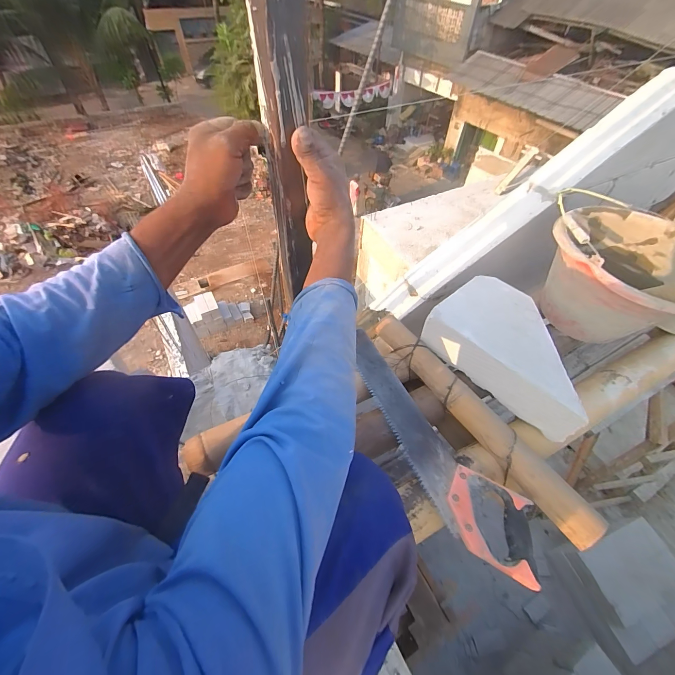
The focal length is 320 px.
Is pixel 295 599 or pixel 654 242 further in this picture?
pixel 654 242

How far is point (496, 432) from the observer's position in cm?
56.7

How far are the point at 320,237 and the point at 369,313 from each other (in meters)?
0.510

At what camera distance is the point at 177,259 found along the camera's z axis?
35.0 centimetres

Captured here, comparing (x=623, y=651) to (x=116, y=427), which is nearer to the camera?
(x=116, y=427)

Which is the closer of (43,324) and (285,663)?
(285,663)

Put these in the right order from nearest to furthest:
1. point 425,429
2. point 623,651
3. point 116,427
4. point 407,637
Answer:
point 116,427
point 425,429
point 407,637
point 623,651

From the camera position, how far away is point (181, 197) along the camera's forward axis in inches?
12.79

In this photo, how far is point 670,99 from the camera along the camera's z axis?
73.6 centimetres

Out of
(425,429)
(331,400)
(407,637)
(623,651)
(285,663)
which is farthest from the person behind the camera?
(623,651)

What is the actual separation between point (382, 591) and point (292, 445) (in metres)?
0.220

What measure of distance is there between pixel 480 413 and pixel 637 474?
7.653 feet

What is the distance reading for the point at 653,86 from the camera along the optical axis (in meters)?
0.769

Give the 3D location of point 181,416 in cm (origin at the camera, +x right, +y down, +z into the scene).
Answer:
(-20.9, 10.6, 42.8)

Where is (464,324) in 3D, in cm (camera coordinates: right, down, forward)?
(24.7, -2.5, 62.1)

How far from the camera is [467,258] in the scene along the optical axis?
0.801m

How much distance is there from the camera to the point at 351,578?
0.995 feet

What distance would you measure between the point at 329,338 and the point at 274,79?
0.780 feet

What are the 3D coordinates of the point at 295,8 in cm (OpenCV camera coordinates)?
(-3.4, -26.4, 25.6)

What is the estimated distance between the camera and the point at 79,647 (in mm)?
115

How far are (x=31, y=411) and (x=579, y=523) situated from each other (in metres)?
0.704

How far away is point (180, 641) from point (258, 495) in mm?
74

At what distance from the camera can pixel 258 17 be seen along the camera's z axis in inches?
10.15
